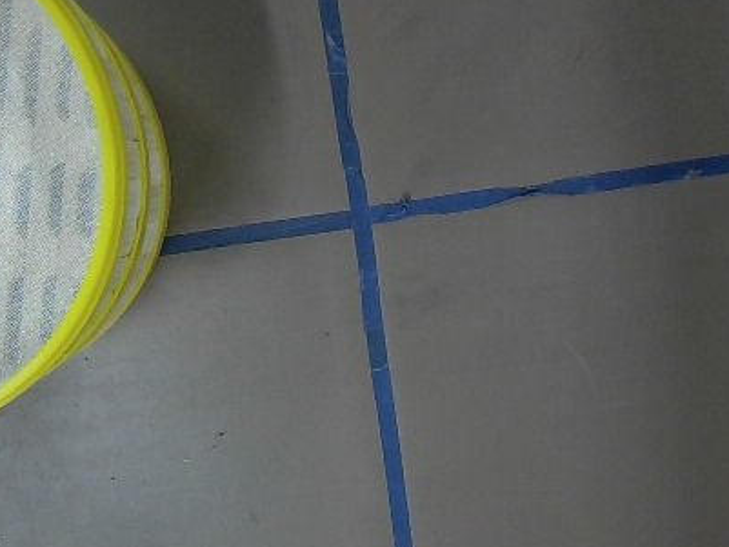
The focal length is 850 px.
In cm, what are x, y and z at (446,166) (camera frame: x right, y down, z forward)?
(4.3, -5.7, 45.1)

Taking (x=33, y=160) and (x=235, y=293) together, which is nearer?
(x=33, y=160)

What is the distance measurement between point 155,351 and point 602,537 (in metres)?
0.272

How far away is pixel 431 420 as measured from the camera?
18.52 inches

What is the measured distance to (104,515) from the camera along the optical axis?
1.547 feet

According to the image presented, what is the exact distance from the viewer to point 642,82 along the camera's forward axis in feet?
1.472

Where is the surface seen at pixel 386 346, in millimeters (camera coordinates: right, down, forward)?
(12, 40, 464)

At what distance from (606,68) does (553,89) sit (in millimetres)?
29

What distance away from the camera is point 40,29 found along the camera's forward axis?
350 mm

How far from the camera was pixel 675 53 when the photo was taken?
1.467 feet

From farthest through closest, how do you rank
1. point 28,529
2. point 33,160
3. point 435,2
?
1. point 28,529
2. point 435,2
3. point 33,160

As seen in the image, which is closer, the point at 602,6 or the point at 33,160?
the point at 33,160

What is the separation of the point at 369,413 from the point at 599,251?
0.152 m

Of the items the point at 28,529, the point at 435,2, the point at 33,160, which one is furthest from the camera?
the point at 28,529

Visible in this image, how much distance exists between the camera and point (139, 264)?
40.3 centimetres

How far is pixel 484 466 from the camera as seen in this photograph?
475mm

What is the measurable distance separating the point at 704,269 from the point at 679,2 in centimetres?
14.0

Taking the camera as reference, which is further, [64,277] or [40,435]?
[40,435]

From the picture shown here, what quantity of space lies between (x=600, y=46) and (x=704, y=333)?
0.164m

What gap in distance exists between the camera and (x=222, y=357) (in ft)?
1.514

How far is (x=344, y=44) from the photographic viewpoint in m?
0.440

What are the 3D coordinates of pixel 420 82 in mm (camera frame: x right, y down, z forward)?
(29, -100, 445)
